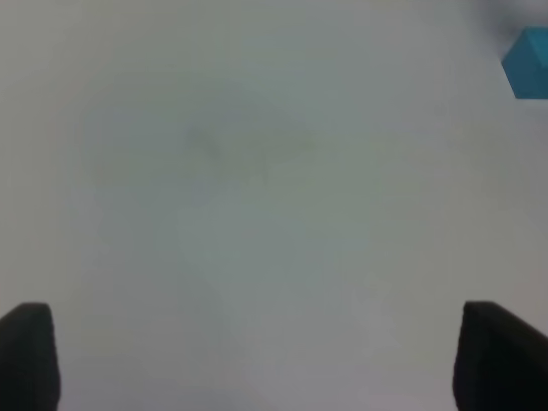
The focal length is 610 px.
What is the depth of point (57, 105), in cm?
42.3
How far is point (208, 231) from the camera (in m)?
0.375
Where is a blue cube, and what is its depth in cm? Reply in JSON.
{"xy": [534, 63], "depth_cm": 44.5}
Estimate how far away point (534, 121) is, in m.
0.459
